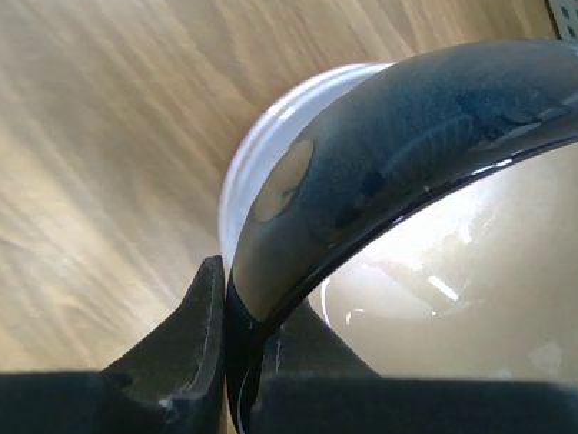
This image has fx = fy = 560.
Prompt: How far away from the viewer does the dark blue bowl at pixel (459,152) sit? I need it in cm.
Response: Approximately 8.3 cm.

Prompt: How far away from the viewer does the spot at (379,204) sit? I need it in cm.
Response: Approximately 8.4 cm.

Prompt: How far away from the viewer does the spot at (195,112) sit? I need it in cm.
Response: Approximately 25.4 cm.

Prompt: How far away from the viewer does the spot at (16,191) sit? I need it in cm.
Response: Approximately 24.3 cm.

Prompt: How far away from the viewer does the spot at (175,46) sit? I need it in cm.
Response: Approximately 24.2 cm.

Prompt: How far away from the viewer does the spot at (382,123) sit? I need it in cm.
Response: Approximately 9.7 cm.

